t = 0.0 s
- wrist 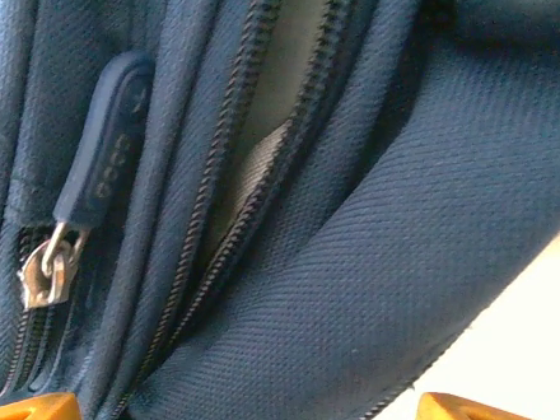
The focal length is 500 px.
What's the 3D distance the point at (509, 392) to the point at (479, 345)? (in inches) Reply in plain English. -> 0.5in or so.
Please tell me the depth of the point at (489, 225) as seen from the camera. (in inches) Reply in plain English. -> I'd say 3.1in.
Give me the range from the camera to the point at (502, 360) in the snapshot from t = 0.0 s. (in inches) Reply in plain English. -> Looks like 5.1in.
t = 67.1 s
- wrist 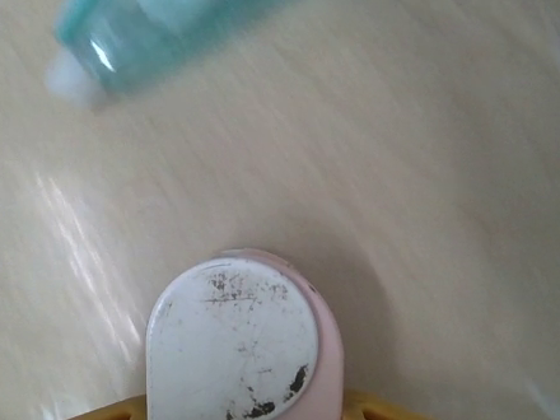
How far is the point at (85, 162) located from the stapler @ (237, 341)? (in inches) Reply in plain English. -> Looks like 2.1in.
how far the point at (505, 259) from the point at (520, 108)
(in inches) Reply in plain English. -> Roughly 1.1in in a straight line.
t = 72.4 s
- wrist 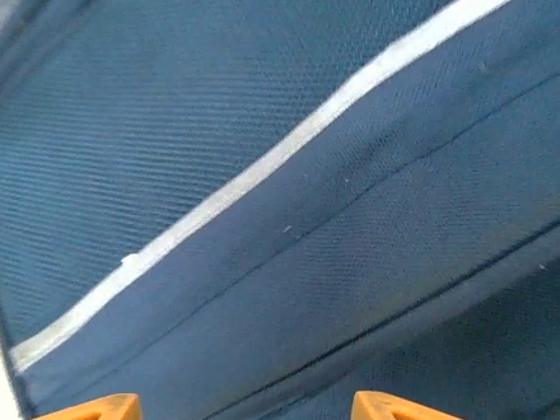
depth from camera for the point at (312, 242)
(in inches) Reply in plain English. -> Around 5.8in.
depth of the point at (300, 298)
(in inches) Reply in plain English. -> The point at (300, 298) sits about 5.8in away.
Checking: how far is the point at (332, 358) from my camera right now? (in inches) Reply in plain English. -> I'd estimate 5.7in.
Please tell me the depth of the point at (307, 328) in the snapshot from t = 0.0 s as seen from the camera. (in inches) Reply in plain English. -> Roughly 3.4in.
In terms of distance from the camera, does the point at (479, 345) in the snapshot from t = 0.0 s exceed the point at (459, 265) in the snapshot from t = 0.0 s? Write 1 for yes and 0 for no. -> 1
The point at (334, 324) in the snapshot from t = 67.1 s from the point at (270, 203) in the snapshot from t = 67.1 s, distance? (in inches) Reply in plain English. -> It comes to 1.3in.
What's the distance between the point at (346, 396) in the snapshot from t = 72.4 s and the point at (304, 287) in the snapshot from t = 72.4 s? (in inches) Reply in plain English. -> Approximately 1.4in.
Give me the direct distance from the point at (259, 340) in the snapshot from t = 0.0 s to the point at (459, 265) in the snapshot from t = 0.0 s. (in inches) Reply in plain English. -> Looks like 1.5in.
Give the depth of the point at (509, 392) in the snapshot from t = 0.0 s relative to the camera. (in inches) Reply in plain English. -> 5.1in, roughly.
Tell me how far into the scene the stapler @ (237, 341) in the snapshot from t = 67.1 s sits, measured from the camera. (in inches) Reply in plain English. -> Roughly 2.8in.
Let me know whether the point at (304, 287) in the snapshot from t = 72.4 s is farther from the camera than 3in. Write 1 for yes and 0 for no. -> 1
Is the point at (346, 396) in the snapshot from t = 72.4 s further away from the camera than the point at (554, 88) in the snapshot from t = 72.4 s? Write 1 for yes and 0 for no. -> 1
